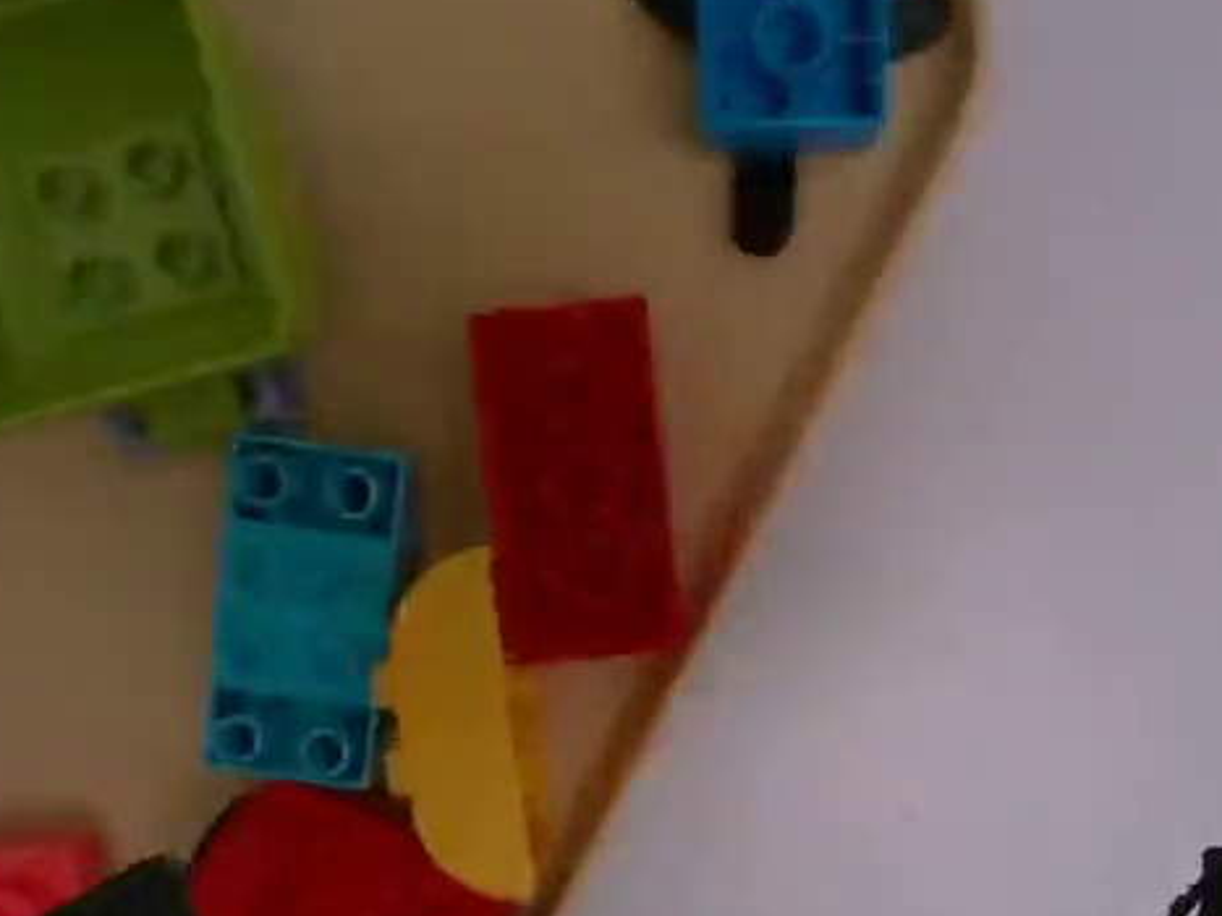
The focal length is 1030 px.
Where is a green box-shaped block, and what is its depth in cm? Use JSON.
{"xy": [58, 215], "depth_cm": 17.4}
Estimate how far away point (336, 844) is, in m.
0.188
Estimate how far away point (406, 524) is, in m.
0.191
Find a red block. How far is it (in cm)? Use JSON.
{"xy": [579, 477], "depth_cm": 18.6}
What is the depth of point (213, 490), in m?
0.204
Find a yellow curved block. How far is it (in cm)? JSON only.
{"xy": [464, 726], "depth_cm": 18.2}
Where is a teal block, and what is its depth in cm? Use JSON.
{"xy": [307, 608], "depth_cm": 18.8}
